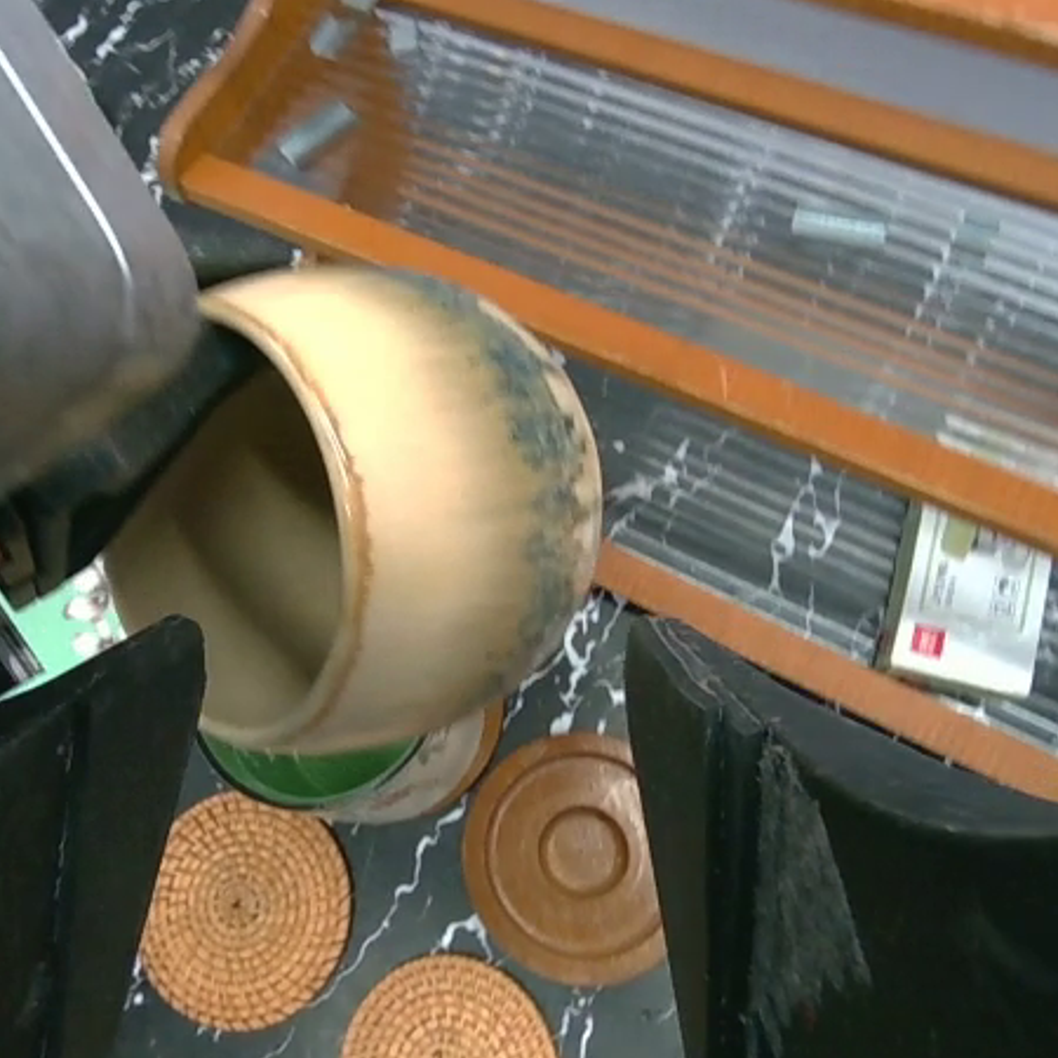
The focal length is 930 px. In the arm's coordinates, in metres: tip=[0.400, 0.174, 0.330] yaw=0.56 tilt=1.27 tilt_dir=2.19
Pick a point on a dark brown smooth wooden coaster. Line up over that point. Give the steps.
Dark brown smooth wooden coaster: at (558, 847)
Spot straight below the gripper: (412, 632)
Gap right in the picture ≈ 0.005 m
Gap up in the picture ≈ -0.017 m
Picture right, in the arm's axes = (cos(yaw), sin(yaw)) = (cos(0.56), sin(0.56)) = (0.847, 0.531)
Picture up, in the arm's axes = (-sin(yaw), cos(yaw)) = (-0.531, 0.847)
Move = gap right × picture right + gap up × picture up = 0.005 × (0.847, 0.531) + (-0.017) × (-0.531, 0.847) = (0.013, -0.012) m
Target = tip + move = (0.400, 0.174) + (0.013, -0.012) = (0.413, 0.162) m
Length of the move = √(0.013² + (-0.012)²) = 0.018 m
Lined up before the move (within 0.02 m)? 0.018 < 0.02, so yes
